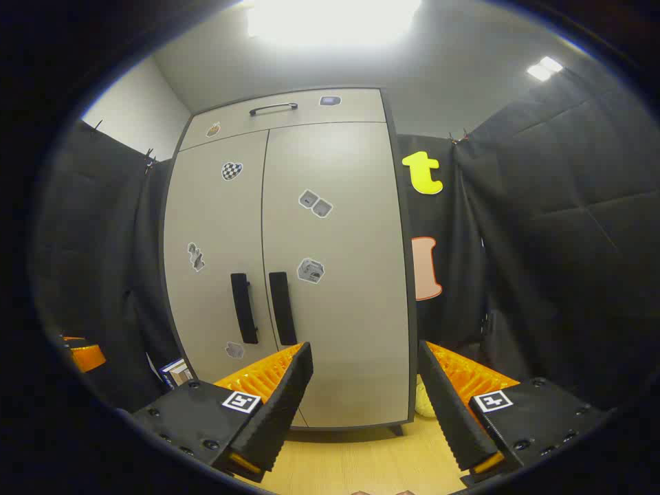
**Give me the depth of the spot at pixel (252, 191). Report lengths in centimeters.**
Roughly 39.8 cm.

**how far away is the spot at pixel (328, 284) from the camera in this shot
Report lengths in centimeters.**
Roughly 37.5 cm.

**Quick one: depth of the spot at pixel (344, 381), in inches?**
Roughly 14.1 in.

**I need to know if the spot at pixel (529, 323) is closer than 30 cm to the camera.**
Nope.

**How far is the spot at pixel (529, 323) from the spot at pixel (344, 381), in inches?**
Roughly 32.1 in.

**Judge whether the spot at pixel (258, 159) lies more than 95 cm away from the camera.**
Nope.

